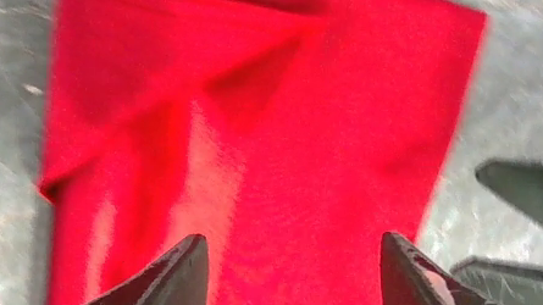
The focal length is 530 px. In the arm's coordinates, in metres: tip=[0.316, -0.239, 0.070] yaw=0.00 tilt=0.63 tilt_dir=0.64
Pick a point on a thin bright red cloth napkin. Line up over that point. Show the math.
Thin bright red cloth napkin: pixel (262, 72)
Spot straight below the gripper: (216, 164)
Gap right in the picture ~ 0.019 m
Gap up in the picture ~ 0.031 m
Picture right, in the arm's axes = (cos(yaw), sin(yaw)) = (cos(0.00), sin(0.00)) = (1.000, 0.000)
Picture up, in the arm's axes = (-sin(yaw), cos(yaw)) = (0.000, 1.000)
Move = gap right * picture right + gap up * picture up = 0.019 * (1.000, 0.000) + 0.031 * (0.000, 1.000) = (0.019, 0.031) m
Target = tip + move = (0.316, -0.239) + (0.019, 0.031) = (0.335, -0.208) m
Length of the move = sqrt(0.019**2 + 0.031**2) = 0.036 m
Lined up before the move (within 0.02 m)? 0.036 >= 0.02, so no
